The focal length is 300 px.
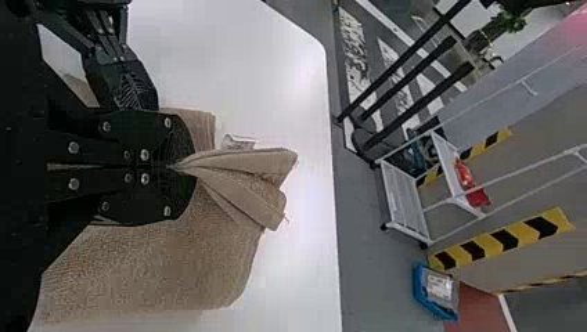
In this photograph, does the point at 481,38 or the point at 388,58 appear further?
the point at 481,38

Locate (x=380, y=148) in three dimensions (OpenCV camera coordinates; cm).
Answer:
(65.7, -12.9, 240.8)

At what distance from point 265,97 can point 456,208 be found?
1.855 m

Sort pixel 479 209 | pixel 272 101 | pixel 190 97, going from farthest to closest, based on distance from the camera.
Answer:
pixel 479 209
pixel 272 101
pixel 190 97

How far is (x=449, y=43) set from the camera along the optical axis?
6.527 ft

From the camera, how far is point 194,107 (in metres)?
0.408

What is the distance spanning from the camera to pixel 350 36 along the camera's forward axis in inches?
137.32

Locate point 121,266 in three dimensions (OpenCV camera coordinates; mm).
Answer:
(-145, 83, 244)

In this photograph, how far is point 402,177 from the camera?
88.11 inches

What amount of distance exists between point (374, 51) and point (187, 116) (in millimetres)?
3766

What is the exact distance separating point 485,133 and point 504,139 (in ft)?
0.479

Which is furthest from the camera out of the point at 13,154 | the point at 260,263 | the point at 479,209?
the point at 479,209

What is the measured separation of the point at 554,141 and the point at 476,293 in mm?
1230

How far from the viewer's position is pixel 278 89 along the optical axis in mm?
549

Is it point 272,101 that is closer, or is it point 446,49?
point 272,101

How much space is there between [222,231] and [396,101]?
3.268 m

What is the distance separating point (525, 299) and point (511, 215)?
1.554 m

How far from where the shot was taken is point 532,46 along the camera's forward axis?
201.4 centimetres

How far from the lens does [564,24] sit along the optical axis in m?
1.892

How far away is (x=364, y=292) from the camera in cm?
155.0

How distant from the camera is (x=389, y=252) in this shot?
1.845m

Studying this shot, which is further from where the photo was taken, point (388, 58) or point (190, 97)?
point (388, 58)

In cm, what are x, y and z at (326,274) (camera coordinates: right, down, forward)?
(3.6, 14.1, 38.5)
